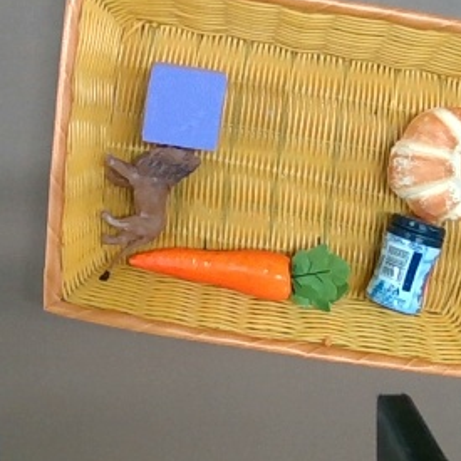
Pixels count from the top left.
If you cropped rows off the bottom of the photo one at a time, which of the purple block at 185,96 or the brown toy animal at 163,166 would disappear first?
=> the brown toy animal
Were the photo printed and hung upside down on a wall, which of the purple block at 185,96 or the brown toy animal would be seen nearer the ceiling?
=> the brown toy animal
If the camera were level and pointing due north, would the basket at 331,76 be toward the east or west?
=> east
